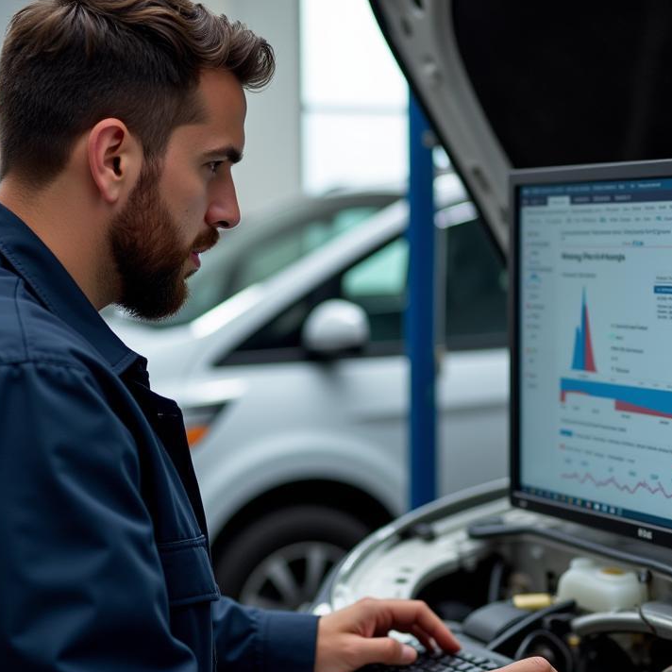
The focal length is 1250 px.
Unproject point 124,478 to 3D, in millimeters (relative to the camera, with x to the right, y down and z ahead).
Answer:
(-201, 136, 1192)

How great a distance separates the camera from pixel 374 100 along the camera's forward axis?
38.0 feet

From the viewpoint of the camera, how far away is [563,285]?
185cm

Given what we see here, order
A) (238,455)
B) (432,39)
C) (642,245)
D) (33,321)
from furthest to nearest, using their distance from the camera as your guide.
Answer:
(238,455) → (432,39) → (642,245) → (33,321)

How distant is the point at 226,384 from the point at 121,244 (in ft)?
8.28

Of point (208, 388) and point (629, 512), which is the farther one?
point (208, 388)

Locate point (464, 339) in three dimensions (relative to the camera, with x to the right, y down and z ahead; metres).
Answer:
(0.44, 0.01, 4.31)

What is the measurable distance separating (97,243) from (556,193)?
2.47ft

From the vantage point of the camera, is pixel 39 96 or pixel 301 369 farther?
pixel 301 369

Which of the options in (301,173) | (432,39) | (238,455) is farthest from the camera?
(301,173)

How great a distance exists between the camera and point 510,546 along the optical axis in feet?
6.91

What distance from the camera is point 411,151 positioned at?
3408 mm

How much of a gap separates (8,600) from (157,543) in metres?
0.24

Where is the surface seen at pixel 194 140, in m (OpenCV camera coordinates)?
(-0.16, -0.23, 1.46)

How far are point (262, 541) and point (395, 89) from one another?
8566 millimetres

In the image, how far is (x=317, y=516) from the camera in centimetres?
396

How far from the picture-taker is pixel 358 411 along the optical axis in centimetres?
405

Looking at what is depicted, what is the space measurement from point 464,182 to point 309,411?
1.72 metres

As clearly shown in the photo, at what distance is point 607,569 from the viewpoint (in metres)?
1.86

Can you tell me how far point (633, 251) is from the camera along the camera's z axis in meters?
1.72

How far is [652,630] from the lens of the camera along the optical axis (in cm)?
166

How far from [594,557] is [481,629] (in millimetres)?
226

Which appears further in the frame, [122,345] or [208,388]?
[208,388]
